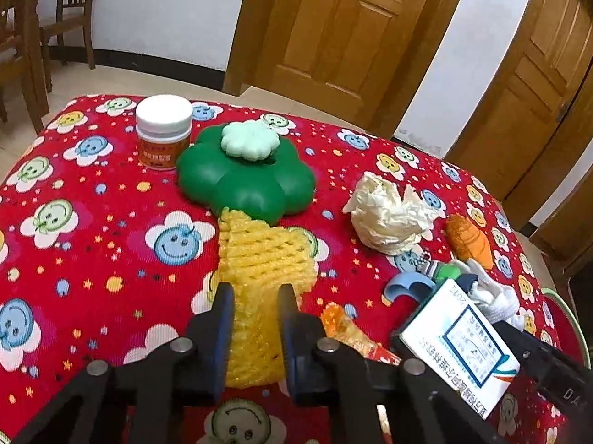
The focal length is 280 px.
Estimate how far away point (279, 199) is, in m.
0.17
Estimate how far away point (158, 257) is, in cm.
14.8
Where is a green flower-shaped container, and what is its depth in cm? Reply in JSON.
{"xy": [271, 188], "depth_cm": 17.3}
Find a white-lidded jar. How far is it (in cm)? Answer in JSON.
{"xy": [164, 120], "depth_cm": 16.7}
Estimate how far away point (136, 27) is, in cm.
128.8
